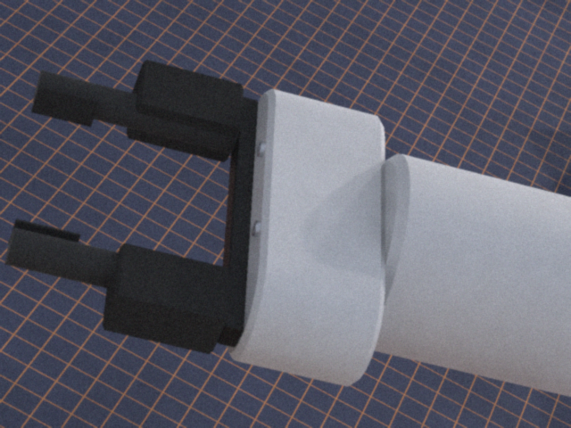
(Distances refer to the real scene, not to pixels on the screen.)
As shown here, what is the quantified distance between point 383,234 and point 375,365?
20.7cm

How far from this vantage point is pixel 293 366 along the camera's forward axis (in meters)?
0.604

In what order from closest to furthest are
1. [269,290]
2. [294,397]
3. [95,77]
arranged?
[269,290], [294,397], [95,77]

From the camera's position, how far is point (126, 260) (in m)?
0.594

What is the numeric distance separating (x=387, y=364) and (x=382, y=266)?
21.8cm

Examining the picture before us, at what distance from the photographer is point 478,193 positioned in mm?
627

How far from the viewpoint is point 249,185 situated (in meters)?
0.637

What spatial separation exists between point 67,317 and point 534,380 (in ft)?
0.686

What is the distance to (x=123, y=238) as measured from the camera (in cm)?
82.4

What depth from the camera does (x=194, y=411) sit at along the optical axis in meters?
0.759

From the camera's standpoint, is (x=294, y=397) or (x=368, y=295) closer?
(x=368, y=295)

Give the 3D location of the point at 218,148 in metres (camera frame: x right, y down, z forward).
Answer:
(-0.021, -0.021, 0.652)

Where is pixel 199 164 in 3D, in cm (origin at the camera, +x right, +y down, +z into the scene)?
(-3.7, -2.1, 88.4)

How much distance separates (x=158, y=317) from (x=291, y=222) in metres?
0.051

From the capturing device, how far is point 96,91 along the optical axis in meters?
0.641

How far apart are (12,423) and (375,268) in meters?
0.174

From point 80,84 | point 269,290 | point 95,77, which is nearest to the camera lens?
point 269,290

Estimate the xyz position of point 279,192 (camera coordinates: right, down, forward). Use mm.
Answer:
(-2, -7, 618)

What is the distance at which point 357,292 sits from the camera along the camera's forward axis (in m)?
0.601

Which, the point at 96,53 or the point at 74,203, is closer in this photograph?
the point at 74,203

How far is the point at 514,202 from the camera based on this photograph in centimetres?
62.9

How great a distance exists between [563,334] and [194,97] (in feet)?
0.451
